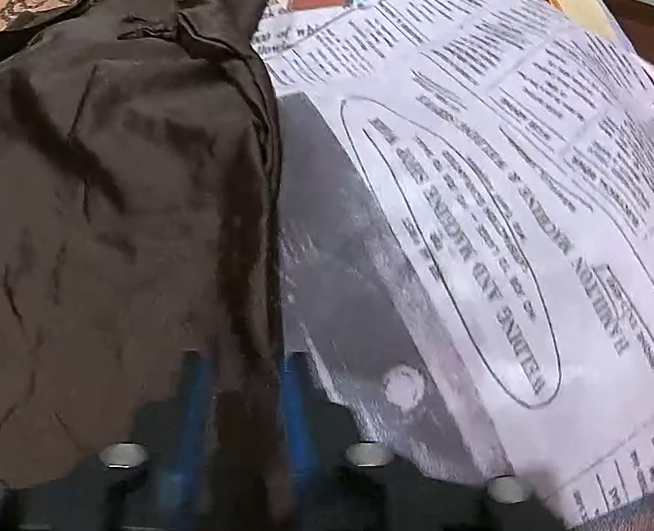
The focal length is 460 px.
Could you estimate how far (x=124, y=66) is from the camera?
19.0cm

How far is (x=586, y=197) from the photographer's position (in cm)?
14.0

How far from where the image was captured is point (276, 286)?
0.152m

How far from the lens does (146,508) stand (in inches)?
2.58

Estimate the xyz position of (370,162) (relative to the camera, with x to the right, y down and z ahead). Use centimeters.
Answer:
(1.6, -3.6, 16.0)

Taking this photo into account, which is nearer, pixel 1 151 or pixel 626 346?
pixel 626 346

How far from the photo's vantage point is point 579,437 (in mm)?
117

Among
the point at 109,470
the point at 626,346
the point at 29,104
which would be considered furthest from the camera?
the point at 29,104

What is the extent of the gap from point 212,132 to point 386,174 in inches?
2.76

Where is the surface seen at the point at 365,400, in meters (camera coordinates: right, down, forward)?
(0.013, 0.041, 0.138)

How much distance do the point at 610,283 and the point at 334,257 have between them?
0.305 ft

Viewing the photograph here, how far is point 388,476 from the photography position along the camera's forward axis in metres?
0.075

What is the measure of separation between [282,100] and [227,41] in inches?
1.68

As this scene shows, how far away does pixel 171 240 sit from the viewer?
0.165m

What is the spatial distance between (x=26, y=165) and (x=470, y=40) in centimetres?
22.4

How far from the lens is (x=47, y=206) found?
0.177 meters

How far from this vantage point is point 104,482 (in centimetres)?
6.6

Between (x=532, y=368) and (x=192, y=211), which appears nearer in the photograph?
(x=532, y=368)

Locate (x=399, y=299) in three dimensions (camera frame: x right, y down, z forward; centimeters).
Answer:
(2.3, 1.1, 14.4)

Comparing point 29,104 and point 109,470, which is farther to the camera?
point 29,104

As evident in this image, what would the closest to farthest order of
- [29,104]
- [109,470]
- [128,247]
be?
[109,470] < [128,247] < [29,104]

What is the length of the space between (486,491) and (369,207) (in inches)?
4.07

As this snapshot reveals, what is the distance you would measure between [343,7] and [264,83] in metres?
0.088
